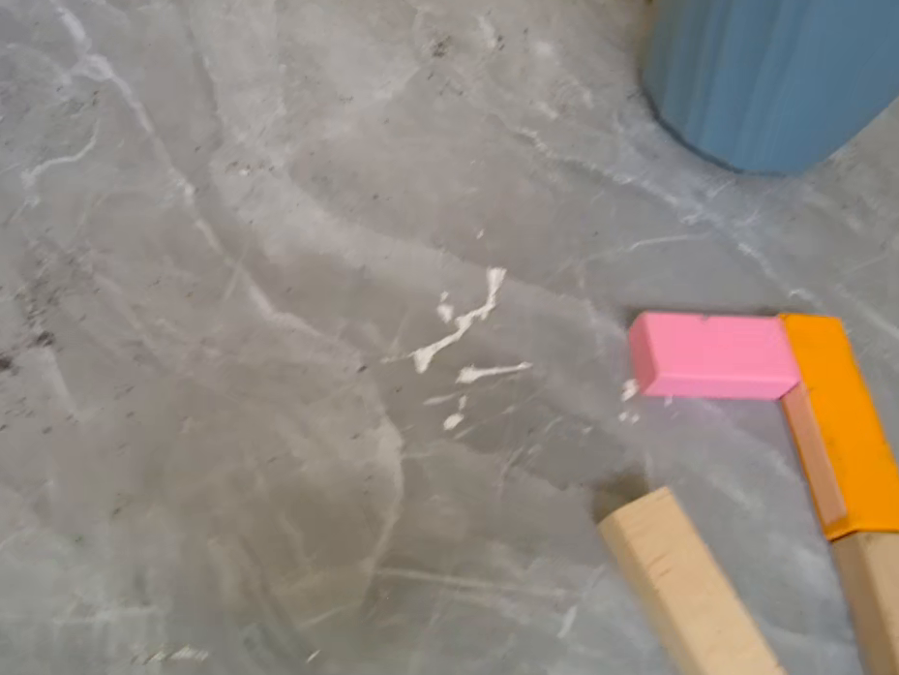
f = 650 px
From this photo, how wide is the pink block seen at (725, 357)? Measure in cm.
It's about 3.1 centimeters across.
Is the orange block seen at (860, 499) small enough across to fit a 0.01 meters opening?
No.
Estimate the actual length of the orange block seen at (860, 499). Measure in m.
It comes to about 0.085 meters.
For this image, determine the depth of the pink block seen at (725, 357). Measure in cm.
It's roughly 25.3 centimeters from the lens.
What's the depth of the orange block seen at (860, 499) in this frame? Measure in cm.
It's roughly 23.5 centimeters from the lens.
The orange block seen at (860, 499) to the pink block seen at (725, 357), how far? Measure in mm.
Straight line: 66 millimeters.
